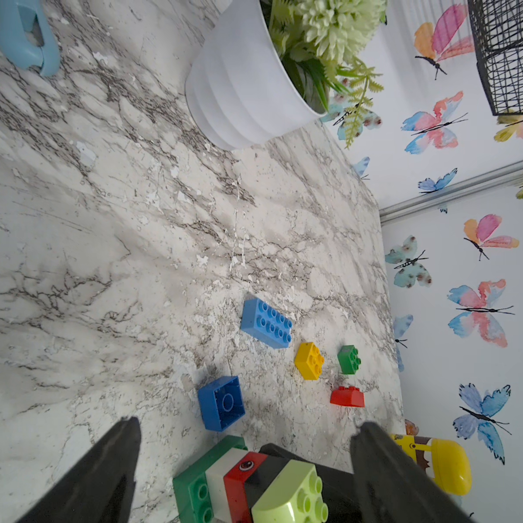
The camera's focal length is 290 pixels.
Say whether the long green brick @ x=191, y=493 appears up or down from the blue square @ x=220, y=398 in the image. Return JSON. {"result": "down"}
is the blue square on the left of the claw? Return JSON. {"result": true}
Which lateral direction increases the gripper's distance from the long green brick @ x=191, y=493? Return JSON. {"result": "right"}
